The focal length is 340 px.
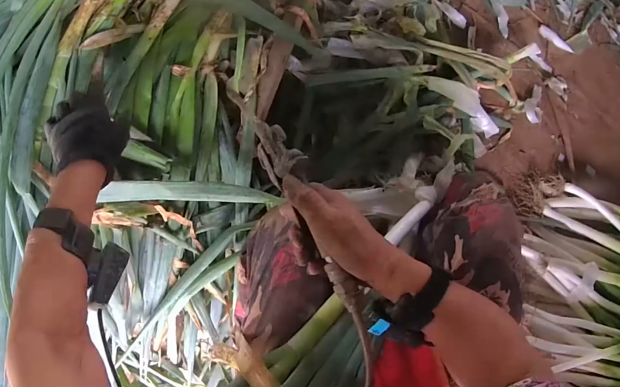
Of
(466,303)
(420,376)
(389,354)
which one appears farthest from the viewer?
(389,354)

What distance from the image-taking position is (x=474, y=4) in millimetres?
783

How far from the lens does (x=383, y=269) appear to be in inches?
10.95

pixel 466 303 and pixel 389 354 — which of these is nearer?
pixel 466 303

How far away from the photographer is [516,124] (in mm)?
724

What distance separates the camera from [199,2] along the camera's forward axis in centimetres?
47.7

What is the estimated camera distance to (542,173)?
2.353ft

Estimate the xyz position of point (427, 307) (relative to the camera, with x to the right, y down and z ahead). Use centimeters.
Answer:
(10.7, 9.4, 27.0)

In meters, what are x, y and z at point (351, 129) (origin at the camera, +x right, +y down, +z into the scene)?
(0.099, -0.148, 0.765)

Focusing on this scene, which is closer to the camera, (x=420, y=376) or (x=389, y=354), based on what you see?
(x=420, y=376)

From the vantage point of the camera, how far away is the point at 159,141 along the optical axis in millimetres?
467

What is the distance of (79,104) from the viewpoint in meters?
0.323

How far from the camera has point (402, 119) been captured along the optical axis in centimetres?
69.9

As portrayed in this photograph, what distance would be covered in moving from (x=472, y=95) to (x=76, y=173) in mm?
769

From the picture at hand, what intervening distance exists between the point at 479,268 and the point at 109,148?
407mm

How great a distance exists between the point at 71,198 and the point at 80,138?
0.078 m

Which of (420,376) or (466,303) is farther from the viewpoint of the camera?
(420,376)

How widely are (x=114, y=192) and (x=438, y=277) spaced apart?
16.70 inches

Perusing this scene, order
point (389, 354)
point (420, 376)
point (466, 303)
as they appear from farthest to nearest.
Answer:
1. point (389, 354)
2. point (420, 376)
3. point (466, 303)

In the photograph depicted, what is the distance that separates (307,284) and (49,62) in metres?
0.478

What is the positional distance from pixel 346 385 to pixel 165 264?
34.3 centimetres

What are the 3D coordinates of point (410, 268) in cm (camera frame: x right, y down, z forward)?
(8.9, 6.1, 27.8)

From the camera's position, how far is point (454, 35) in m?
0.766
